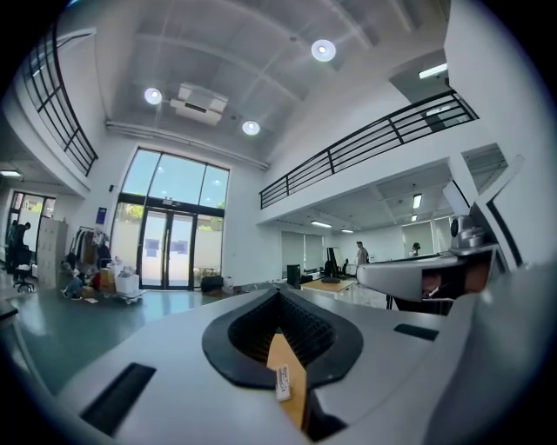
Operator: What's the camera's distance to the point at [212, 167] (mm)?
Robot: 4016 millimeters
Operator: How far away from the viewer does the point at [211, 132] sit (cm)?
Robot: 353.9 centimeters
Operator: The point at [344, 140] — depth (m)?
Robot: 2.194 meters
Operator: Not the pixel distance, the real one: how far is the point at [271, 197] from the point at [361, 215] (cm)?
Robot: 301.7 centimeters
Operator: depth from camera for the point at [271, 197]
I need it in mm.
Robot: 4241 millimeters
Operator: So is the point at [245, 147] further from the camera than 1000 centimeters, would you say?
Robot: no
